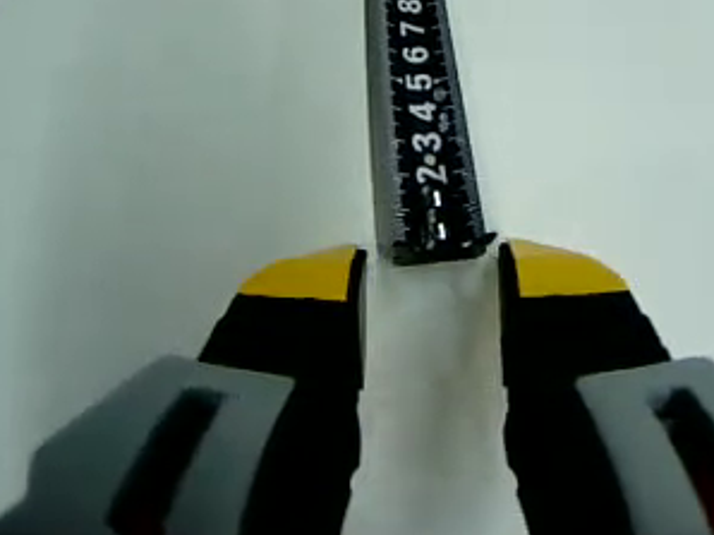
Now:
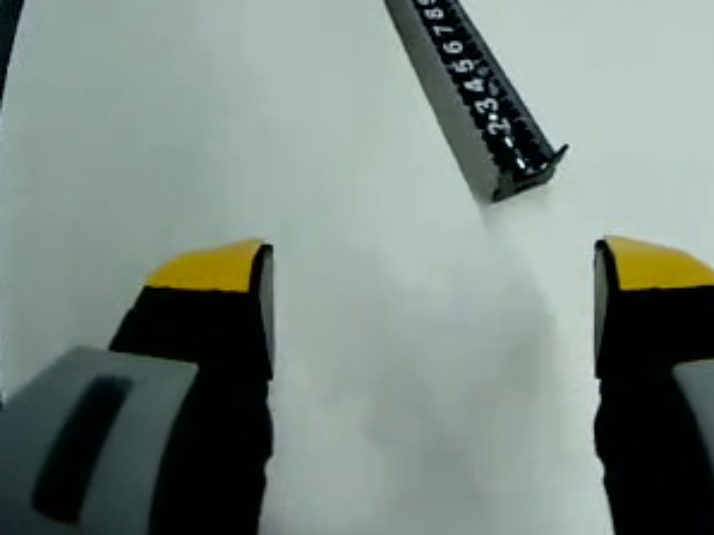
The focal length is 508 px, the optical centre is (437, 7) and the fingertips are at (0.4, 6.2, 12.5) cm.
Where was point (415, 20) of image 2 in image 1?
[381, 10]
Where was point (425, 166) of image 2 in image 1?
[353, 175]
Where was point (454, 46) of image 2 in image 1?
[417, 54]
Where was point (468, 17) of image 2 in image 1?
[447, 20]
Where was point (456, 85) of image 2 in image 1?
[397, 107]
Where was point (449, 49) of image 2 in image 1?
[409, 56]
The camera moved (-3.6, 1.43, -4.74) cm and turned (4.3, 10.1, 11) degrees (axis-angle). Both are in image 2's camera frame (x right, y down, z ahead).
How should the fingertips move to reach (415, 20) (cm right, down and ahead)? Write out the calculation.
Match in image 1: (381, 10)
Lens distortion: small
Without the rotation = (381, 10) rotated by (-4.3, -10.1, -11) degrees = (293, 69)
Disparity in x = 293 - 415 = -122 px
Pixels from centre = 293 - 437 = -144 px
Depth = (focal length * move right - pixels from centre * move ahead) / disparity = (508 * (-3.6) - (-144) * (-4.74)) / (-122) = (-1828.8 - 682.56) / (-122) = -2511.36 / (-122) = 20.6 cm
Right of the camera = (x - centre x) * depth / focal length = (415 - 437) * 20.6 / 508 = -0.9 cm
Down from the camera = (y - centre y) * depth / focal length = (20 - 7) * 20.6 / 508 = 0.5 cm
From the fingertips = (right, down, depth) - fingertips = (-0.9, 0.5, 20.6) - (0.4, 6.2, 12.5) = (-1.3, -5.7, 8.1) cm
Between the fingers? no
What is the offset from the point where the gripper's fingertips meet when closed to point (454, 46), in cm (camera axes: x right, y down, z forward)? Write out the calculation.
Match in image 1: (417, 54)
Lens distortion: small
Without the rotation = (417, 54) rotated by (-4.3, -10.1, -11) degrees = (339, 106)
Disparity in x = 339 - 454 = -115 px
Pixels from centre = 339 - 437 = -98 px
Depth = (focal length * move right - pixels from centre * move ahead) / disparity = (508 * (-3.6) - (-98) * (-4.74)) / (-115) = (-1828.8 - 464.52) / (-115) = -2293.32 / (-115) = 19.9 cm
Right of the camera = (x - centre x) * depth / focal length = (454 - 437) * 19.9 / 508 = 0.7 cm
Down from the camera = (y - centre y) * depth / focal length = (46 - 7) * 19.9 / 508 = 1.5 cm
From the fingertips = (right, down, depth) - fingertips = (0.7, 1.5, 19.9) - (0.4, 6.2, 12.5) = (0.3, -4.7, 7.4) cm
Between the fingers? no
